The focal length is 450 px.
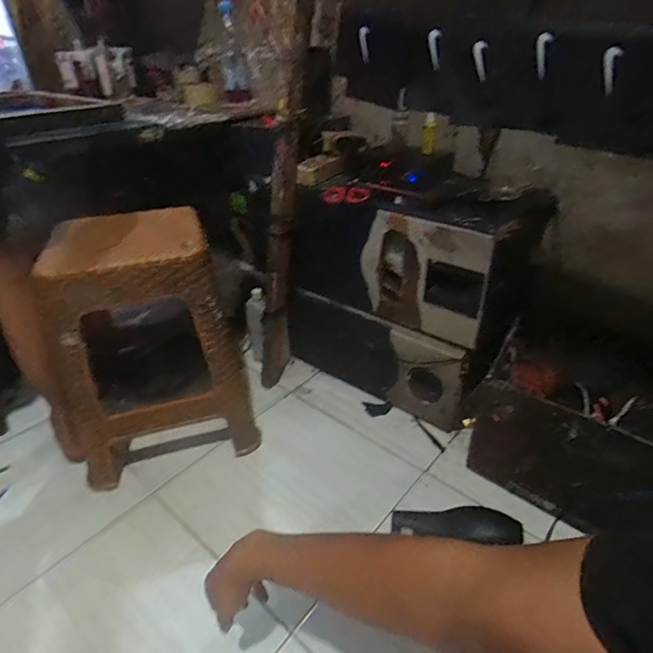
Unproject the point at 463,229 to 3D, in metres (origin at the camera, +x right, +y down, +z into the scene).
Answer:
(0.244, -0.172, 0.794)

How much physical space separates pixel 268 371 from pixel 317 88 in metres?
0.786

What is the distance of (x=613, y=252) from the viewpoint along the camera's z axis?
0.989m

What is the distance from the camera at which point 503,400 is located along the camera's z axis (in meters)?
0.852

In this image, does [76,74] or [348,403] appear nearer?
[348,403]

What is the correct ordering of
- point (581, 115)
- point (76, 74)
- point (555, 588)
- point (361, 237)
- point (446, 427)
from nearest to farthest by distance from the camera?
point (555, 588) → point (581, 115) → point (361, 237) → point (446, 427) → point (76, 74)

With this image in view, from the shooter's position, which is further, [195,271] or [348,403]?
[348,403]

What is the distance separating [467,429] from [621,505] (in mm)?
316

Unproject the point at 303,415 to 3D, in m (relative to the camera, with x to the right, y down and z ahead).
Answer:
(-0.056, 0.220, 1.103)

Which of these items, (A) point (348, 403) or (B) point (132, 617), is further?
(A) point (348, 403)

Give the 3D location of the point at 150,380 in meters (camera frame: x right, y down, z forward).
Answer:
(-0.497, 0.152, 1.259)

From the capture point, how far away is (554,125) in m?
0.791

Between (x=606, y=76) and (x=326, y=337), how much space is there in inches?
31.84

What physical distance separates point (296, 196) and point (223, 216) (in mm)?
742

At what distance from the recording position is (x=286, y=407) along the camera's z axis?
1.129 meters

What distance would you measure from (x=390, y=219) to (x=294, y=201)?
0.726 feet

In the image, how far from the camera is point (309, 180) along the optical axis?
99.5 centimetres

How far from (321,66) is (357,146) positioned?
280 mm

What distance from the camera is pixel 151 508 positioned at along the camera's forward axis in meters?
0.888

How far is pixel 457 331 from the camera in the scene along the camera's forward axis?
916mm

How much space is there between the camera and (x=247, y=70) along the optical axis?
128.2cm

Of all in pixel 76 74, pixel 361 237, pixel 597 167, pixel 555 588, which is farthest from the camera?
pixel 76 74

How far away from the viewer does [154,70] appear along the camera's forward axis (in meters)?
1.405
